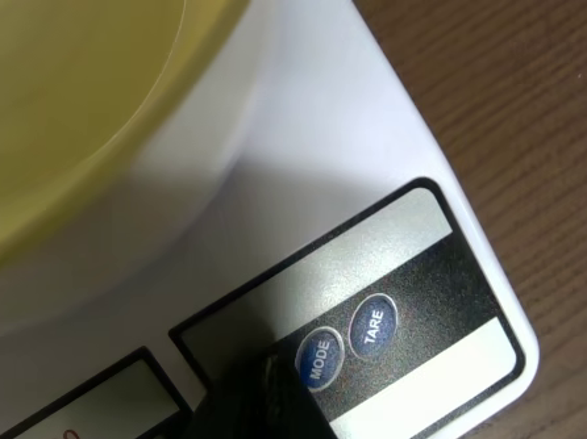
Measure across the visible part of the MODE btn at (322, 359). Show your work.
True size ~ 1.1 cm
Endpoints: (304, 341), (338, 375)
Size in pixels = sqrt((338 - 304)**2 + (375 - 341)**2) = 48 px
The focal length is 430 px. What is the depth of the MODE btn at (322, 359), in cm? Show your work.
Distance from the camera = focal length * true size / size in pixels = 430 * 1.1 / 48 = 9.9 cm
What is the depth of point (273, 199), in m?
0.093
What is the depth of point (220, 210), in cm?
9.2
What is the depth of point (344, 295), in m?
0.096
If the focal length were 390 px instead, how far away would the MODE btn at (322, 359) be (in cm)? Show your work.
Distance from the camera = focal length * true size / size in pixels = 390 * 1.1 / 48 = 8.9 cm
